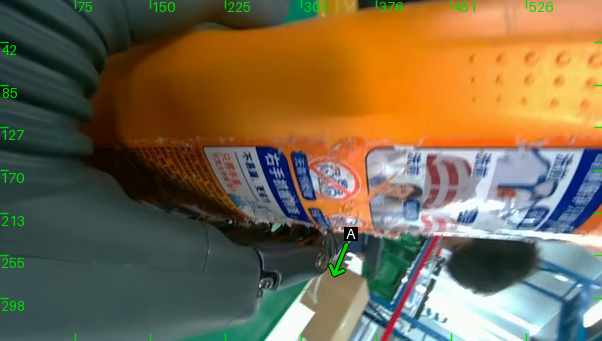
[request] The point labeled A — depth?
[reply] Approximately 75 centimeters.
